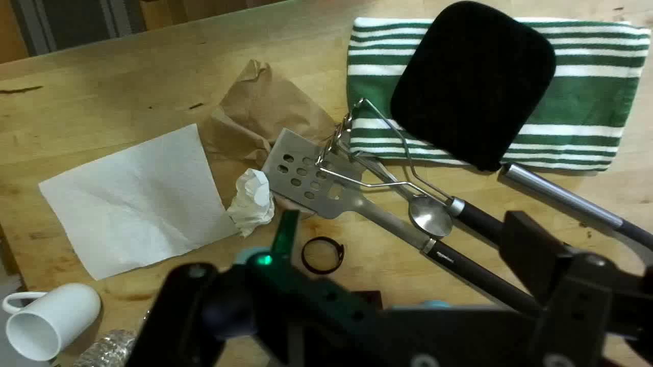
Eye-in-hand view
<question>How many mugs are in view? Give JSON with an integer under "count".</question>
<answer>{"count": 1}</answer>
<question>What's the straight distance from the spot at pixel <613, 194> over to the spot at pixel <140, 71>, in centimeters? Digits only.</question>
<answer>64.0</answer>
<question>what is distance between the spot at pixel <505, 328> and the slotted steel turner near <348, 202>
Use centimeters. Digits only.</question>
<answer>43.2</answer>
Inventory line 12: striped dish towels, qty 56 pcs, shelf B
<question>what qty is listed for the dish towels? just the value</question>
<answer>56 pcs</answer>
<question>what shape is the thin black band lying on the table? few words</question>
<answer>round, like a ring</answer>
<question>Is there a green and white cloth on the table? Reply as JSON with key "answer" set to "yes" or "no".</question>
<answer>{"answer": "yes"}</answer>
